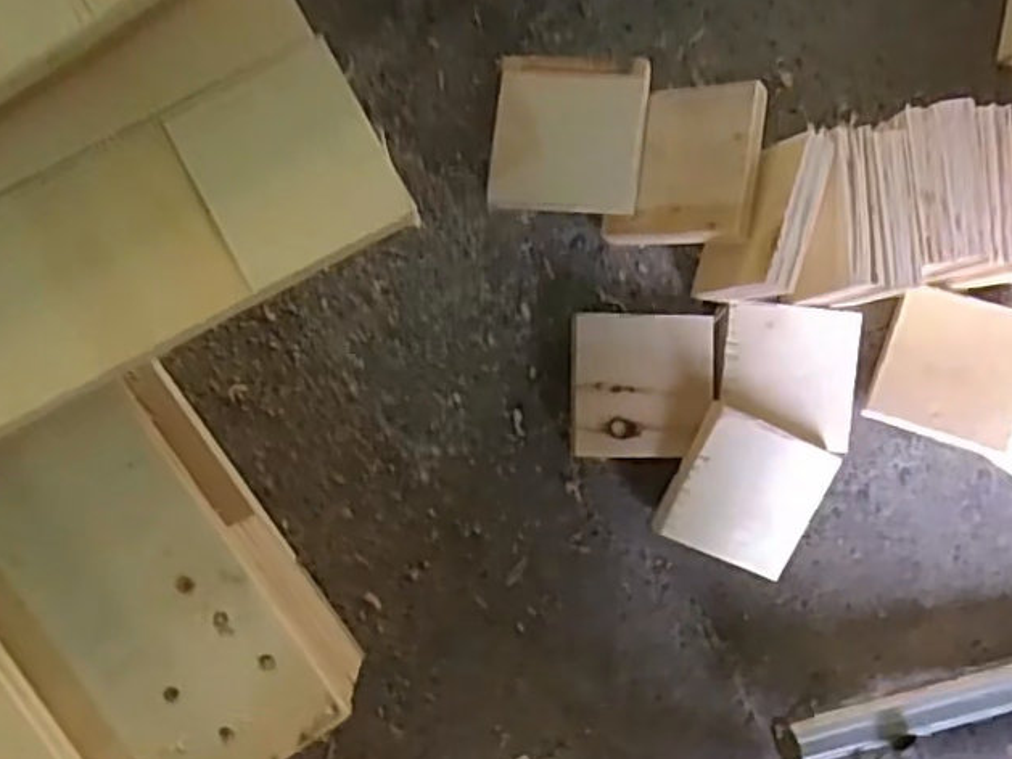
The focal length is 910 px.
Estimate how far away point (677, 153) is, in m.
0.445
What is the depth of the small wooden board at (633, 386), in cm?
47.8
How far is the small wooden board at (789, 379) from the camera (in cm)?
47.6
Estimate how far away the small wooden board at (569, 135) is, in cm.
46.2
